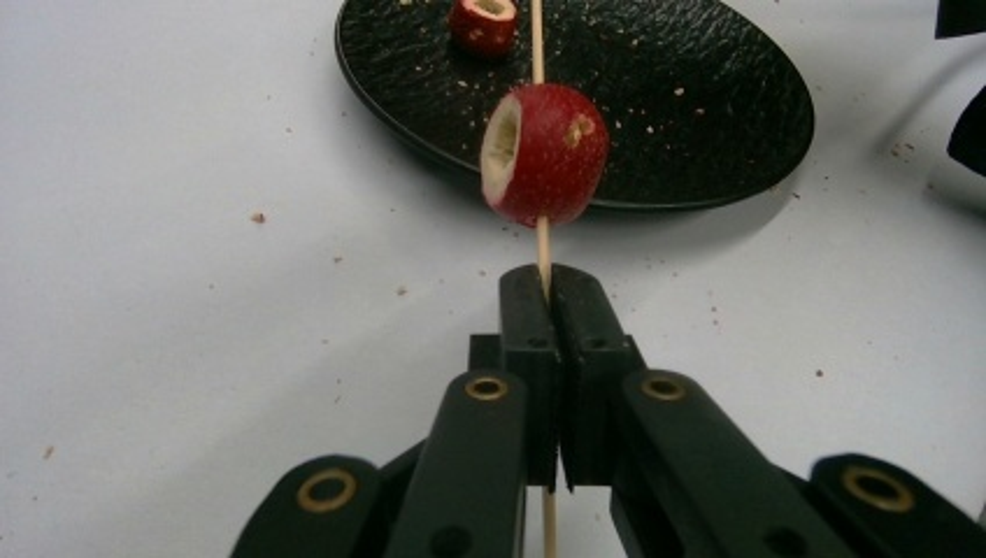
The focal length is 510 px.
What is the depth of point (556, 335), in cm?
8.9
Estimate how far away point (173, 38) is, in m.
0.226
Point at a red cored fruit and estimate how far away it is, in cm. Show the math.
Pixel: (545, 140)
Edge pixels: (521, 221), (565, 87)
Size in the image = sqrt((565 - 521)^2 + (221 - 87)^2) = 141 px
True size ≈ 2.5 cm
Distance from the camera = focal length * true size / size in the image = 510 * 2.5 / 141 = 9.0 cm
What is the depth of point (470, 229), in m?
0.178
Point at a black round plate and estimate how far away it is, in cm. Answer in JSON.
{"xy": [689, 80], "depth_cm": 23.9}
